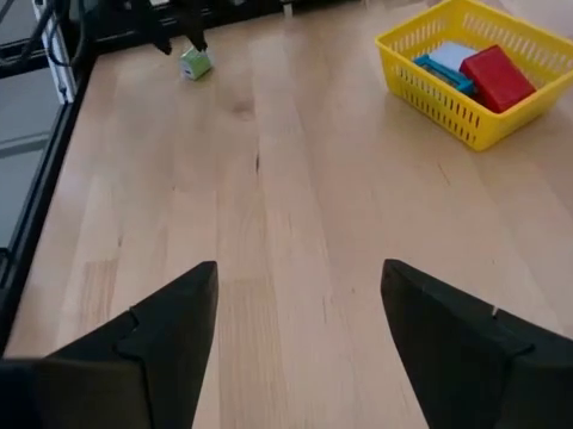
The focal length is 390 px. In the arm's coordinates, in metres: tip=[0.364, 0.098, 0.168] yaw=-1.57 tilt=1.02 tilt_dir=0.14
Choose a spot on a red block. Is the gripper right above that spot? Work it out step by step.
Red block: at (504, 87)
Where the gripper would land: (345, 405)
Error right in the picture ≈ 0.169 m
Error up in the picture ≈ 0.245 m
Picture right, in the arm's axes = (cos(yaw), sin(yaw)) = (cos(-1.57), sin(-1.57)) = (0.001, -1.000)
Picture up, in the arm's axes = (-sin(yaw), cos(yaw)) = (1.000, 0.001)
Move = error right × picture right + error up × picture up = 0.169 × (0.001, -1.000) + 0.245 × (1.000, 0.001) = (0.245, -0.169) m
Goal = tip + move = (0.364, 0.098) + (0.245, -0.169) = (0.609, -0.071) m
Length of the move = √(0.245² + (-0.169)²) = 0.298 m
Lined up (within 0.02 m)? 0.298 ≥ 0.02, so no
